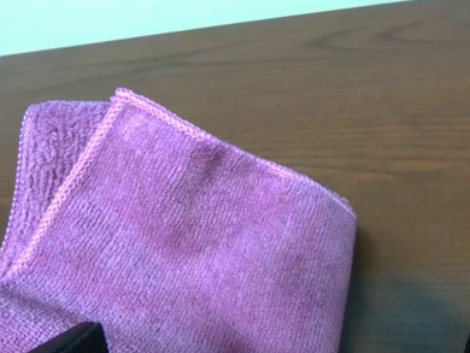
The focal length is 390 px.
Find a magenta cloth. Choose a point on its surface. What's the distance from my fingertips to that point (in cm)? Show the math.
Where the fingertips would meet: pixel (275, 338), depth ≈ 9.5 cm
Magenta cloth: pixel (177, 242), depth ≈ 17.3 cm
Ahead = object depth - fingertip depth = 17.3 - 9.5 = 7.8 cm
Right of the fingertips ≈ -4.4 cm
Down from the fingertips ≈ -1.5 cm
Straight-line distance = √(ahead² + right² + down²) = √(7.8² + (-4.4)² + (-1.5)²) = 9.1 cm
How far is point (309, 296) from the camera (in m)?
0.171
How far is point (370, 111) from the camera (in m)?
0.376
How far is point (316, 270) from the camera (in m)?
0.176
